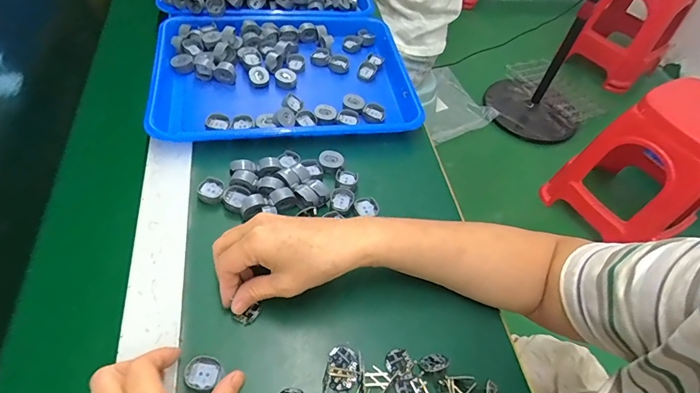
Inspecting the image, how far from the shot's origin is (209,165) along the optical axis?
0.466 metres

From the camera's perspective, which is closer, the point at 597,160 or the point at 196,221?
the point at 196,221

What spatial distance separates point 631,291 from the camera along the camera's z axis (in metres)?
0.296

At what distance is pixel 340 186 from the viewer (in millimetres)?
449

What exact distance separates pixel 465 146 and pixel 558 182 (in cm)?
34.4

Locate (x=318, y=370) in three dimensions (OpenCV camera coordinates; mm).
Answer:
(-27, 149, 344)

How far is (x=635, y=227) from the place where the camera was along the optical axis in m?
1.245

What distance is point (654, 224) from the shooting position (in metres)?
1.215

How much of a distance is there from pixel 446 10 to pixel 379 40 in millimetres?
366

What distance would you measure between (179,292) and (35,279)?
13.7 centimetres

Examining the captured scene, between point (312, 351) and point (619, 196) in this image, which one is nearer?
point (312, 351)

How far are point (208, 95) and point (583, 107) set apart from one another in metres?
1.636

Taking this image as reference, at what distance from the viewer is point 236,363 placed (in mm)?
341

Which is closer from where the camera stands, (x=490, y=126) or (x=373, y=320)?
(x=373, y=320)

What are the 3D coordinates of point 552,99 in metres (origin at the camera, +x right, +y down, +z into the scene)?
(0.829, -0.398, 1.688)

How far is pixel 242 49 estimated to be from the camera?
1.839 feet

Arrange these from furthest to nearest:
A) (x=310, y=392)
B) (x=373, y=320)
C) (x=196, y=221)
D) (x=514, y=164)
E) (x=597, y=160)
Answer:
(x=514, y=164), (x=597, y=160), (x=196, y=221), (x=373, y=320), (x=310, y=392)

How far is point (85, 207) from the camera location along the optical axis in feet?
1.423

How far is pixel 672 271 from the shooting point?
274 millimetres

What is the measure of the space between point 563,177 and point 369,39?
0.992 m

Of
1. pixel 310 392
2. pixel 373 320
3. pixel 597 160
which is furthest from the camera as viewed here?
pixel 597 160

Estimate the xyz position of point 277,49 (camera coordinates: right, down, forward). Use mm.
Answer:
(-100, -202, 558)

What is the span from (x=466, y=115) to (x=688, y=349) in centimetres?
149.3
